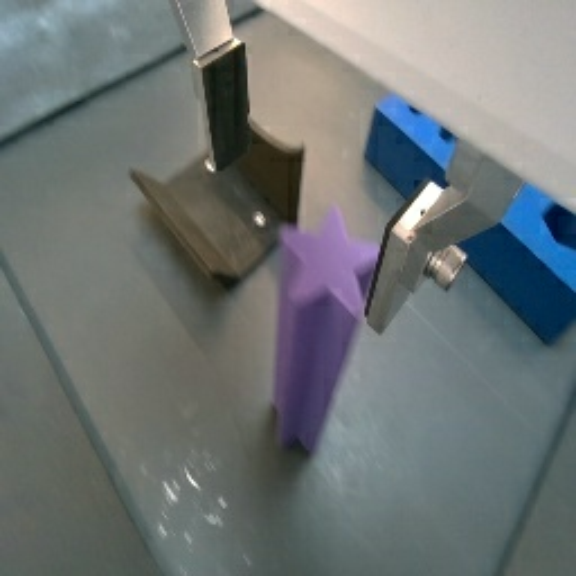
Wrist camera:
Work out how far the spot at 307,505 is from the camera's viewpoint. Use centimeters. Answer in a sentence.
The depth of the spot at 307,505 is 24.3 centimeters.

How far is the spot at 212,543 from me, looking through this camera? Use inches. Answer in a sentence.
The depth of the spot at 212,543 is 9.1 inches.

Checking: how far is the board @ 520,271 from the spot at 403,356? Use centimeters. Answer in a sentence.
The segment joining the board @ 520,271 and the spot at 403,356 has a length of 11.7 centimeters.

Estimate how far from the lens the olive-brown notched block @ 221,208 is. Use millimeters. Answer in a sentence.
The olive-brown notched block @ 221,208 lies at roughly 346 millimeters from the camera.

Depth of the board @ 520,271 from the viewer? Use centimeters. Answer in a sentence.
In camera coordinates, the board @ 520,271 has a depth of 30.0 centimeters.

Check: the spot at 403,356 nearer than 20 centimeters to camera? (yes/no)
No

